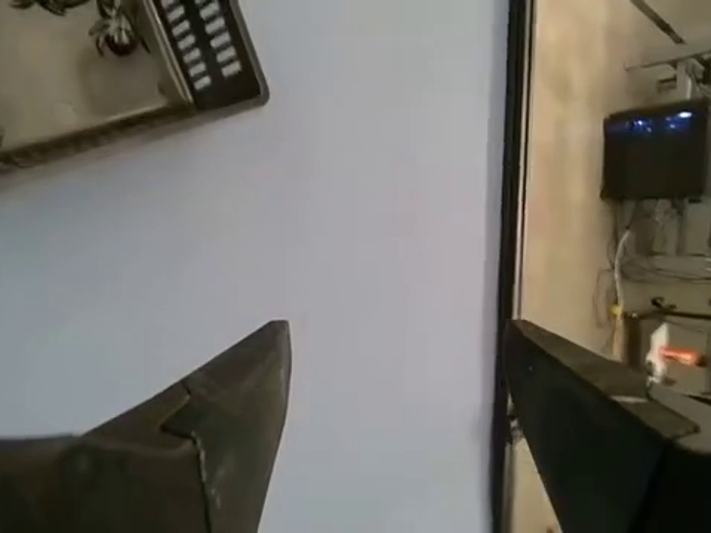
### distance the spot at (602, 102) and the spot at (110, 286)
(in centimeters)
I get 296.8 cm.

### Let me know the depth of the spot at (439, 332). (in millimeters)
Somewhere near 417 mm.

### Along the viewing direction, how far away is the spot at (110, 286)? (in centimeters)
I'd estimate 24.1 cm.

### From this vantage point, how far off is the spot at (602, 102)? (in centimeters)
Its depth is about 264.7 cm.

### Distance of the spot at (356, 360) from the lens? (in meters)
It's about 0.354 m away.

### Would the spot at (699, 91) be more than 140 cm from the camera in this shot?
yes

